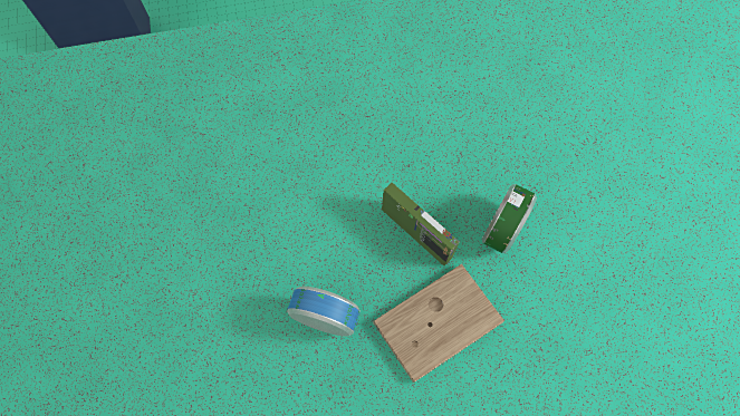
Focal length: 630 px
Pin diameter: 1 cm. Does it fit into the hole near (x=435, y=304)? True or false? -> true
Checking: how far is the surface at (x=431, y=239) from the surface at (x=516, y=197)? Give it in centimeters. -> 11
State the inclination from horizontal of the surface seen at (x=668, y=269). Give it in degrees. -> 0
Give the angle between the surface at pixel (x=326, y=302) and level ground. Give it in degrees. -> 7
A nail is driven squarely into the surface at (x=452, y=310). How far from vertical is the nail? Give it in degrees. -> 0
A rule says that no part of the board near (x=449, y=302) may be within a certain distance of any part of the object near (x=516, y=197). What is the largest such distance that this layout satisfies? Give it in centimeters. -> 4
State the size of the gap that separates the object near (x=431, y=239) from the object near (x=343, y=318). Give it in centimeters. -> 12
